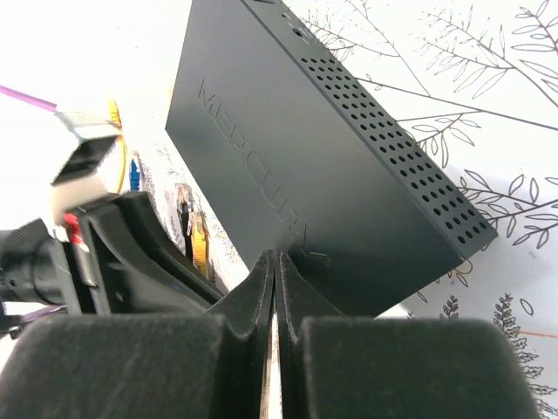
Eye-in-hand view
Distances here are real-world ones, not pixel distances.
> How far is the point at (421, 31) located from the point at (386, 243)?
~69 mm
> If you measured from the camera, would the point at (386, 243) or the point at (65, 261) be closer?
the point at (386, 243)
> For this image, is the camera closer to the point at (113, 394) or not, when compared with the point at (17, 302)? (Y/N)
Y
> Depth estimate for the point at (421, 31), please.
~109 mm
> the point at (472, 38) vs the point at (220, 99), which is further away
the point at (220, 99)
